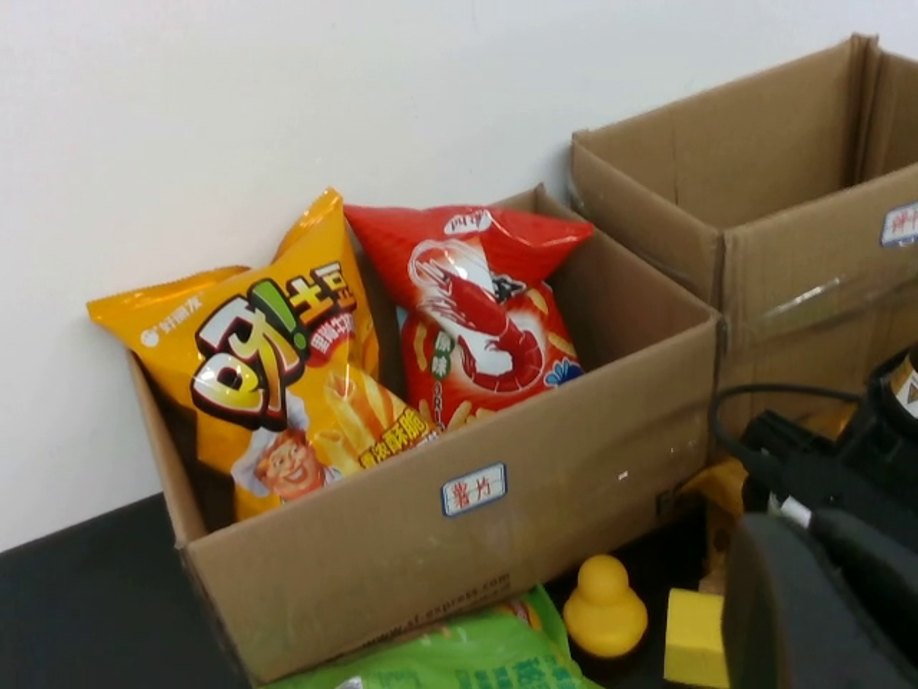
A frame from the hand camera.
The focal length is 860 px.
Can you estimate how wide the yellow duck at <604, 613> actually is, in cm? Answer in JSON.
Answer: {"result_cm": 4.5}
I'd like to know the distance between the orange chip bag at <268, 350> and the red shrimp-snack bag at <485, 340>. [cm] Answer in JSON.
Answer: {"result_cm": 13.7}
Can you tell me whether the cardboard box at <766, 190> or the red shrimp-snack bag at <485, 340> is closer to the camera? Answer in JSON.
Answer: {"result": "red shrimp-snack bag"}
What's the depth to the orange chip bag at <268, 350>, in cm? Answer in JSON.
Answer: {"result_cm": 51.6}
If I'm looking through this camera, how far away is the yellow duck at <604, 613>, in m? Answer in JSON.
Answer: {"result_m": 0.502}
